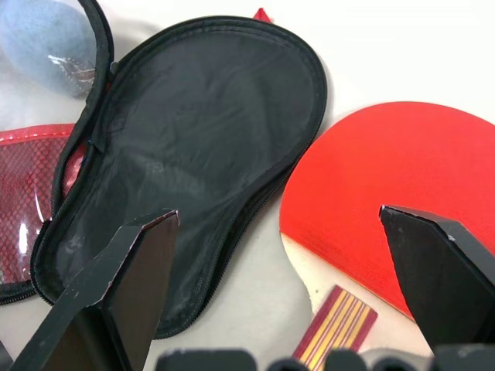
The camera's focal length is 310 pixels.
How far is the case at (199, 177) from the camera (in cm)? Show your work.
Physical span ~ 16.0 cm
Edges: (63, 151), (274, 192)
Apparent span = sqrt((274 - 63)**2 + (192 - 151)**2) = 215 px
Distance = focal length * physical span / apparent span = 310 * 16.0 / 215 = 23.1 cm
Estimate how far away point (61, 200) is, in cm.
21.8
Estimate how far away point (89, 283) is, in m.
0.061
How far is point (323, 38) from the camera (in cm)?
26.8
